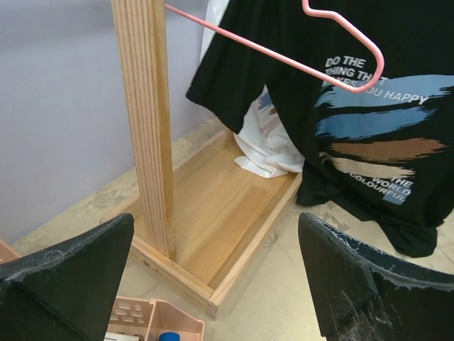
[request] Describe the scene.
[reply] A wooden stand with an upright post and a tray-like base stands on a pale floor near a plain wall. A dark garment with printed lettering and brushstroke-like bands hangs on the right, with white cloth behind it and a pink hanger in front. Two dark gripper fingers reach in from the bottom, and part of a light brown container with a blue item is at the lower left.
[request] To grab the spot at (384,106), do I steer left or right?
[reply] From what I can see, right.
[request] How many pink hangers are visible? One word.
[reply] One
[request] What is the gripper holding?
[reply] Nothing
